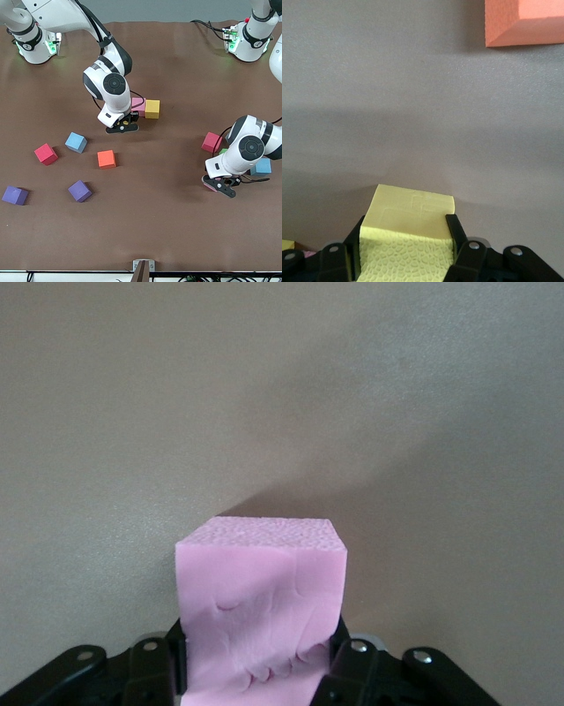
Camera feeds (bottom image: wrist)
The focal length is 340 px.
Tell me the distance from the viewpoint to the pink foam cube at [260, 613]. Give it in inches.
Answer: about 4.7 inches
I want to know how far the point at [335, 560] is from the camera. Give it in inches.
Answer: about 4.7 inches
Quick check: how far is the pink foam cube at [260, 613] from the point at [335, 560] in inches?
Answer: about 1.3 inches
